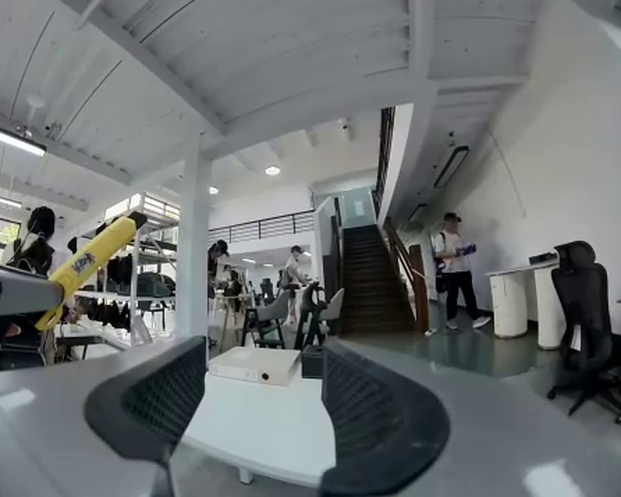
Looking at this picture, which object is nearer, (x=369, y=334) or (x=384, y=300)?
(x=369, y=334)

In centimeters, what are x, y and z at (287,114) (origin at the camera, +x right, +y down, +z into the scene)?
(-17.1, -125.6, 175.1)

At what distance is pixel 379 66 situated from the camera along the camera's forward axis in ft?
4.937

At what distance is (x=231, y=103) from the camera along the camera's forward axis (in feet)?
5.557

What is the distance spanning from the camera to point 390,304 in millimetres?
3853

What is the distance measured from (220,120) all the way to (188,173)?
26.83 inches

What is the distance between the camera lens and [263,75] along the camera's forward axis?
146.7cm

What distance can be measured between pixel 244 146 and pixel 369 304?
3.422 metres

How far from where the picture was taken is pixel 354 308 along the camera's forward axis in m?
3.962

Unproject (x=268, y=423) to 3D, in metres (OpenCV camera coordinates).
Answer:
(-0.083, 0.440, 0.432)

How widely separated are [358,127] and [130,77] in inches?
257.47

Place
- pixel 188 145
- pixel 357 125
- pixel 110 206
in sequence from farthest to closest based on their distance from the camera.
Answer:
pixel 357 125, pixel 110 206, pixel 188 145

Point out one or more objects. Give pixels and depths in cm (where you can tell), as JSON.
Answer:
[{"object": "knife", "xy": [96, 256], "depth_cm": 14.0}, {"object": "pale flat box", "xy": [254, 366], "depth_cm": 68.5}, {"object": "table", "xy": [258, 437]}]

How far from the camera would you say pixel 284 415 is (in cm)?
47.6

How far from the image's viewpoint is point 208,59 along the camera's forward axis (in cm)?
117.1

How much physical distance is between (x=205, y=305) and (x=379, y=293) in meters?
3.353

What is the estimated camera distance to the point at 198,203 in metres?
1.912

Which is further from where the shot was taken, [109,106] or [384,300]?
[384,300]
